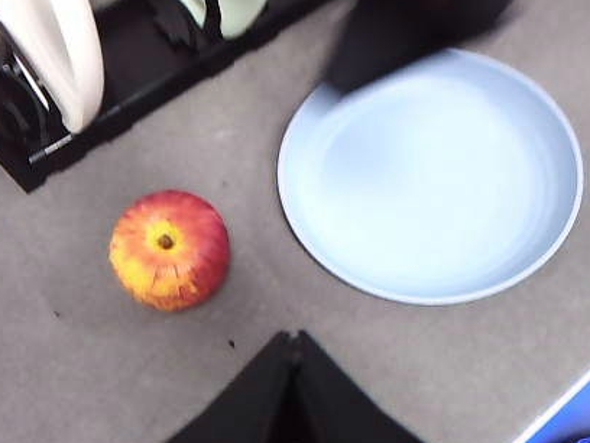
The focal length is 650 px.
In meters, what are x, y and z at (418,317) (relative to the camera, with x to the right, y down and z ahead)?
(0.078, 0.061, 0.415)

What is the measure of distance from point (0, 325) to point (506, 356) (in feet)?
1.088

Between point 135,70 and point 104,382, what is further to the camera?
point 135,70

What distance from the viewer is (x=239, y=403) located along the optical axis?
0.098 metres

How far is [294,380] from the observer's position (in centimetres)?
10.8

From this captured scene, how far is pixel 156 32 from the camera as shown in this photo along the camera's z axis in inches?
21.68

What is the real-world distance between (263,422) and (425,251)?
35.2 cm

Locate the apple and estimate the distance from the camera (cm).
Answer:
(168,249), 41.6 cm

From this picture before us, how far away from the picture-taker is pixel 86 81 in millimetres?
416

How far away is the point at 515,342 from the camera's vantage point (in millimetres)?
400

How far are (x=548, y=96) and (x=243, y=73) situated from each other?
0.232 meters

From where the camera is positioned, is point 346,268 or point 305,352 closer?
point 305,352

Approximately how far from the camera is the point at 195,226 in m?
0.424

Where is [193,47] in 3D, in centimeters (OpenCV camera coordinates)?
(-8.1, -13.8, 51.9)

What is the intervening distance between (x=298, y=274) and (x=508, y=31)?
255mm

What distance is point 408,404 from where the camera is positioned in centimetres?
39.2

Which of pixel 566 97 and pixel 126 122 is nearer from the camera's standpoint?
pixel 566 97

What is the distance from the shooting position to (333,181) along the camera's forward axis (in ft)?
1.524
